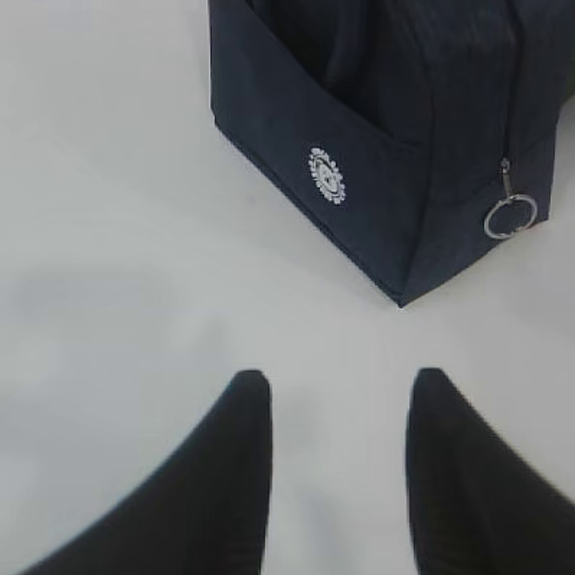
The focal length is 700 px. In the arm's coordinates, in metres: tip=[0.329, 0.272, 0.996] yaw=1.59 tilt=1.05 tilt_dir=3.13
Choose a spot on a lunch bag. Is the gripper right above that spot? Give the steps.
Lunch bag: at (397, 71)
Where the gripper would land: below the picture
Offset right in the picture: about 0.024 m
Offset up in the picture: about 0.157 m
Picture right, in the arm's axes = (cos(yaw), sin(yaw)) = (cos(1.59), sin(1.59)) = (-0.019, 1.000)
Picture up, in the arm's axes = (-sin(yaw), cos(yaw)) = (-1.000, -0.019)
Move = offset right * picture right + offset up * picture up = 0.024 * (-0.019, 1.000) + 0.157 * (-1.000, -0.019) = (-0.157, 0.021) m
New position = tip + move = (0.329, 0.272) + (-0.157, 0.021) = (0.172, 0.293) m
Length of the move = sqrt((-0.157)^2 + 0.021^2) = 0.158 m
Lined up (within 0.02 m)? 0.158 >= 0.02, so no
